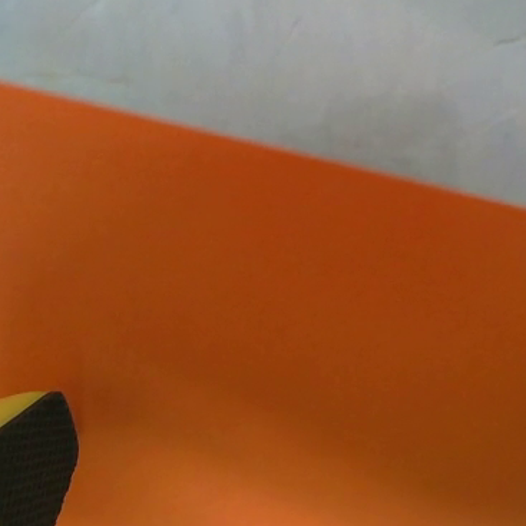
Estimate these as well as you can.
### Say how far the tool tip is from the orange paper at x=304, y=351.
Around 1.3 cm to the orange paper at x=304, y=351.

